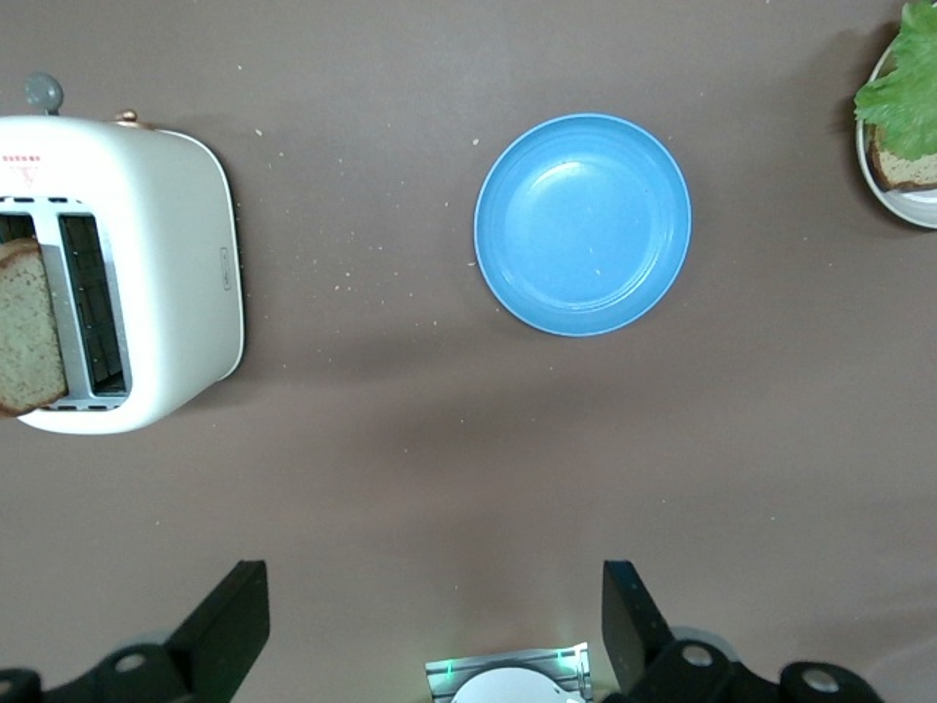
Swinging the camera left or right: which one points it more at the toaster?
left

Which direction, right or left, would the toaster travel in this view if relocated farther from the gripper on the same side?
left

